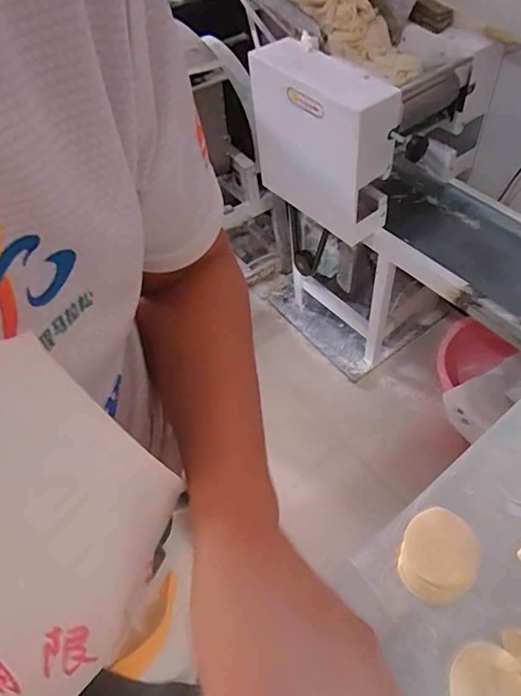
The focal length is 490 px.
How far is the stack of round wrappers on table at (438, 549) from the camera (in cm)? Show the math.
Edges: (438, 506), (438, 603)
True size ≈ 11.6 cm
Size in pixels = 603 − 506 = 97 px
Distance = focal length × true size / size in pixels = 490 × 11.6 / 97 = 58.6 cm
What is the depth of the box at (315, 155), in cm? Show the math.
Edges: (345, 60), (346, 243)
True size ≈ 44.0 cm
Size in pixels = √((346 − 345)² + (243 − 60)²) = 183 px
Distance = focal length × true size / size in pixels = 490 × 44.0 / 183 = 117.8 cm
